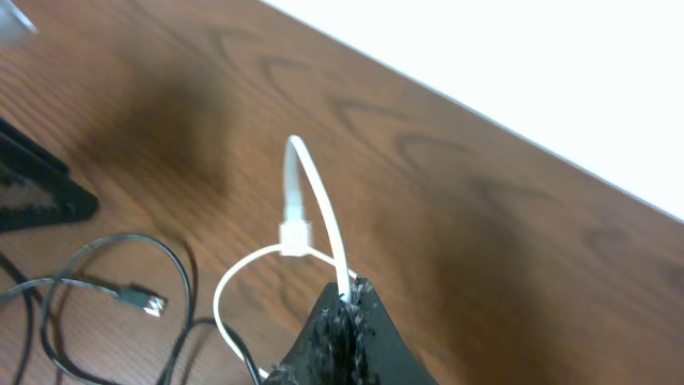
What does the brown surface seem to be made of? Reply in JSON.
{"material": "wood"}

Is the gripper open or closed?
The gripper looks closed.

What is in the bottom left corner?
It is a dark cable, curled in loops.

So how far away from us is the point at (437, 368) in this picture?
around 12.1 inches

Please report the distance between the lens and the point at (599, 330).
around 13.4 inches

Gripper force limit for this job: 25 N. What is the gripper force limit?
The gripper force limit is 25 N.

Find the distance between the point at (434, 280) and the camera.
around 13.5 inches

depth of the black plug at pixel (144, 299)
around 11.9 inches

